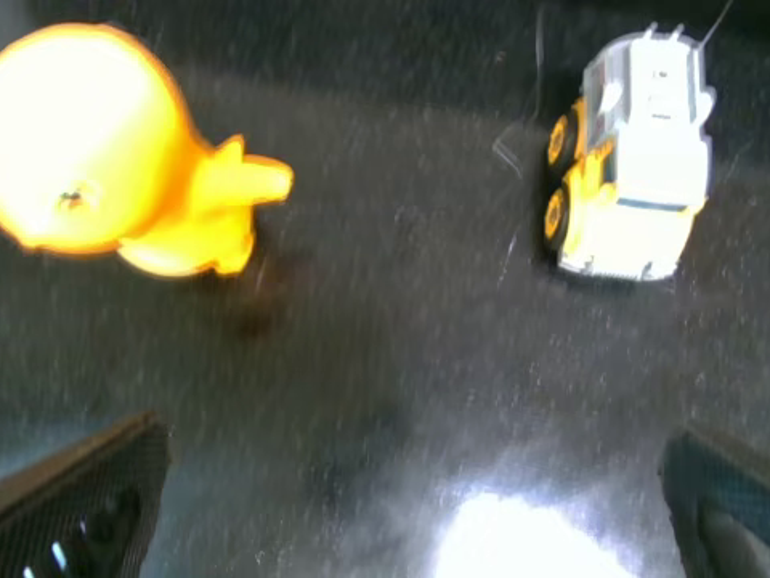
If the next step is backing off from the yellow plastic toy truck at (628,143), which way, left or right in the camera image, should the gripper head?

left

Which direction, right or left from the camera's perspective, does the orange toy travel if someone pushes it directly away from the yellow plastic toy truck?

left

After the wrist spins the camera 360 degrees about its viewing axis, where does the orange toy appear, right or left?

left

